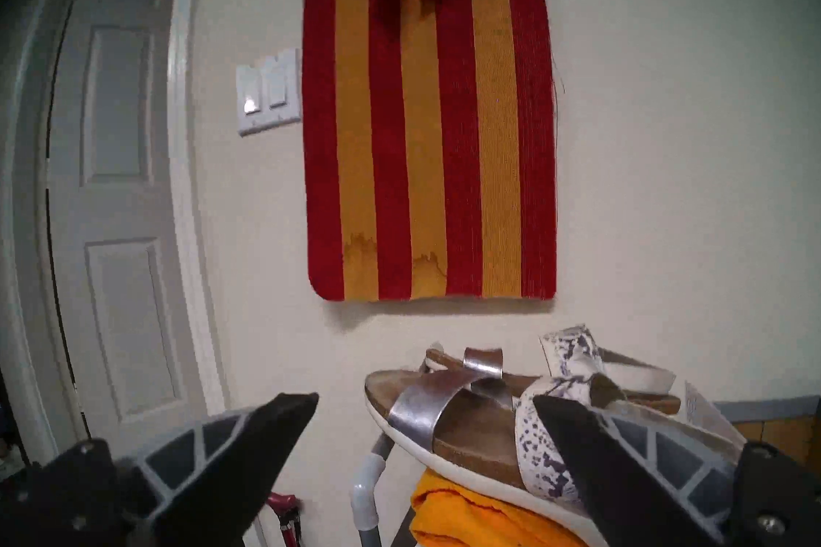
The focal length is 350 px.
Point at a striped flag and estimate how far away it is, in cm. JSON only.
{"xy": [430, 114], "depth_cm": 44.6}
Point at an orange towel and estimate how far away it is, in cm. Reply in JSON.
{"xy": [473, 528], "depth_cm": 18.2}
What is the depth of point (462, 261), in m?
0.47
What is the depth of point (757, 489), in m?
0.05
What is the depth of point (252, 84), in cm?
49.1
